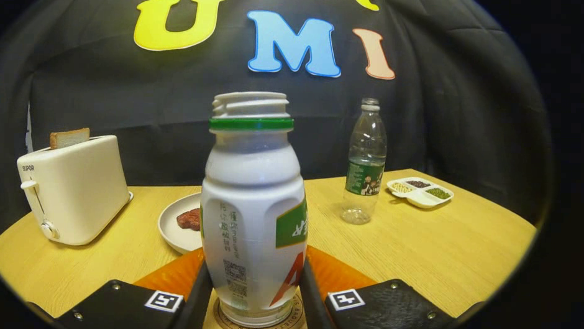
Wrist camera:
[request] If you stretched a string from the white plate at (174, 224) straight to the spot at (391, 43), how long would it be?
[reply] 118.4 cm.
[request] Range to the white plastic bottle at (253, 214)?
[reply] 7.7 cm.
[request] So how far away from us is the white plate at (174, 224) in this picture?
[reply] 26.4 cm.
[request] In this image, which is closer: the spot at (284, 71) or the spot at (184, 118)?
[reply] The spot at (184, 118).
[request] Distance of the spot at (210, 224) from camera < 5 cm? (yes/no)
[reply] No.
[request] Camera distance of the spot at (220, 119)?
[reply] 7.7 cm.
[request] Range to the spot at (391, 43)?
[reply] 76.4 cm.
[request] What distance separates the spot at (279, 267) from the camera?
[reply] 8.9 cm.
